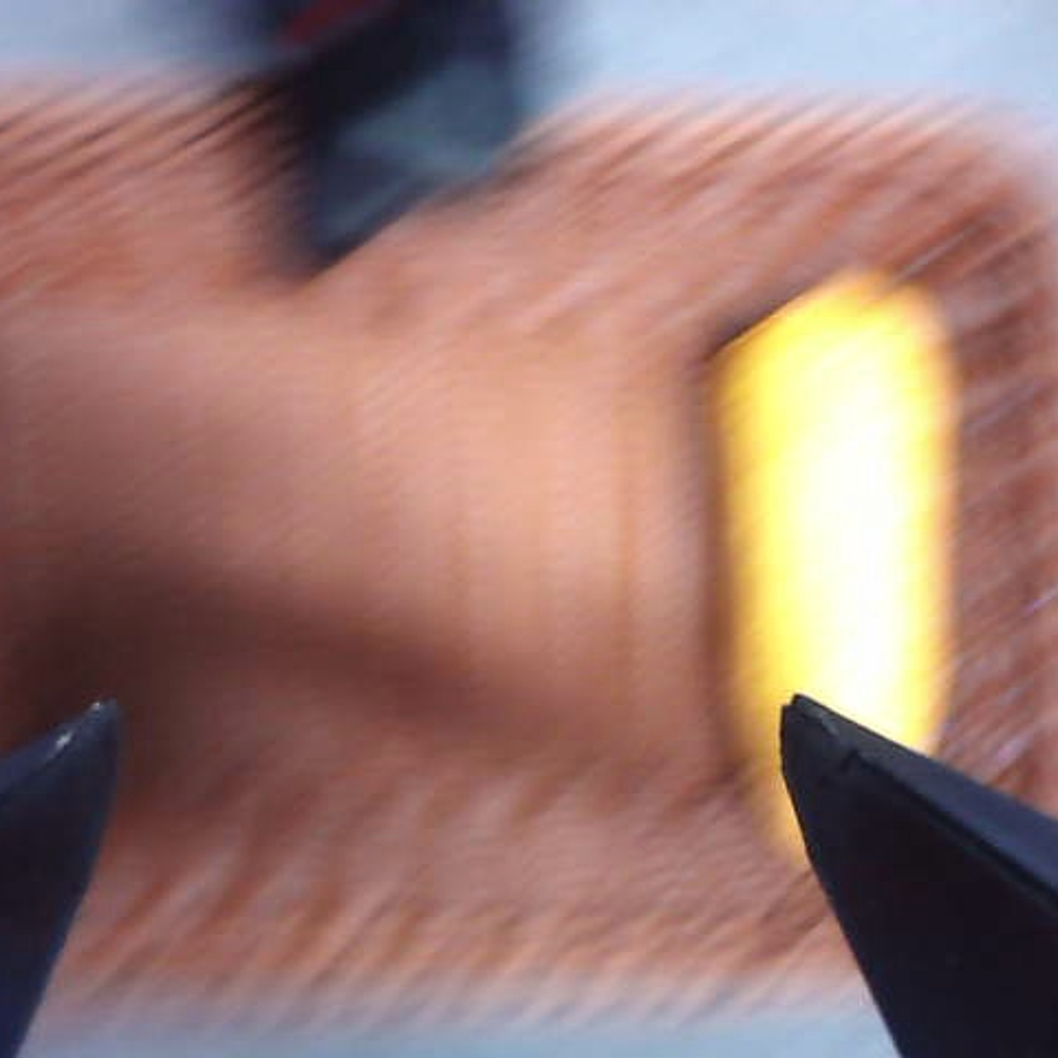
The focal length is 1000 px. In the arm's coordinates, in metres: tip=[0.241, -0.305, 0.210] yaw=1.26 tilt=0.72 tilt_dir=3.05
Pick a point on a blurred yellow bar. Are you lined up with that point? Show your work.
Blurred yellow bar: at (832, 532)
Going straight down, the gripper lands at: (551, 809)
Offset right in the image ≈ 0.071 m
Offset up in the image ≈ 0.060 m
Image right, in the arm's axes = (cos(yaw), sin(yaw)) = (cos(1.26), sin(1.26)) = (0.306, 0.952)
Image up, in the arm's axes = (-sin(yaw), cos(yaw)) = (-0.952, 0.306)
Move = offset right * image right + offset up * image up = 0.071 * (0.306, 0.952) + 0.060 * (-0.952, 0.306) = (-0.035, 0.086) m
Target = tip + move = (0.241, -0.305) + (-0.035, 0.086) = (0.206, -0.219) m
Distance to move = sqrt((-0.035)^2 + 0.086^2) = 0.093 m
Lined up (within 0.02 m)? 0.093 >= 0.02, so no
